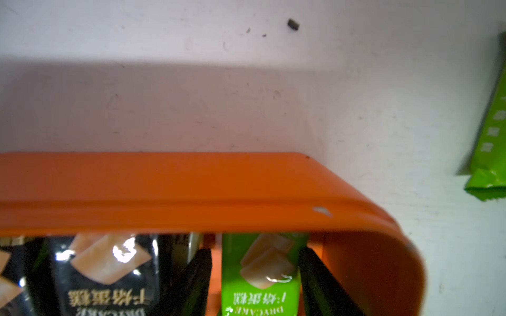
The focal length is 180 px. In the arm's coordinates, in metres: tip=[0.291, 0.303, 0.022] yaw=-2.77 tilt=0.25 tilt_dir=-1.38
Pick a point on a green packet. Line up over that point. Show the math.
Green packet: at (261, 275)
Where the gripper would land: (254, 257)
Gap right in the image ≈ 0.002 m
Gap up in the image ≈ 0.005 m, after correcting for the viewing angle (in raw pixels, the point is below the landing spot)
Image right, in the arm's axes = (cos(yaw), sin(yaw)) = (cos(-2.77), sin(-2.77)) = (-0.932, -0.363)
Image up, in the arm's axes = (-sin(yaw), cos(yaw)) = (0.363, -0.932)
Move = gap right × image right + gap up × image up = 0.002 × (-0.932, -0.363) + 0.005 × (0.363, -0.932) = (0.000, -0.005) m
Goal = tip + move = (0.291, 0.303) + (0.000, -0.005) = (0.291, 0.298) m
Distance to move = √(0.000² + (-0.005)²) = 0.005 m
Already lined up (within 0.02 m)? 0.005 < 0.02, so yes
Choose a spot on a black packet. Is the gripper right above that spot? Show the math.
Black packet: at (120, 287)
Where the gripper would land: (254, 257)
Gap right in the image ≈ -0.054 m
Gap up in the image ≈ 0.008 m, after correcting for the viewing angle (in raw pixels, the point is below the landing spot)
Image right, in the arm's axes = (cos(yaw), sin(yaw)) = (cos(-2.77), sin(-2.77)) = (-0.932, -0.363)
Image up, in the arm's axes = (-sin(yaw), cos(yaw)) = (0.363, -0.932)
Move = gap right × image right + gap up × image up = -0.054 × (-0.932, -0.363) + 0.008 × (0.363, -0.932) = (0.053, 0.012) m
Goal = tip + move = (0.291, 0.303) + (0.053, 0.012) = (0.344, 0.315) m
Distance to move = √(0.053² + 0.012²) = 0.054 m
Lined up (within 0.02 m)? 0.054 ≥ 0.02, so no
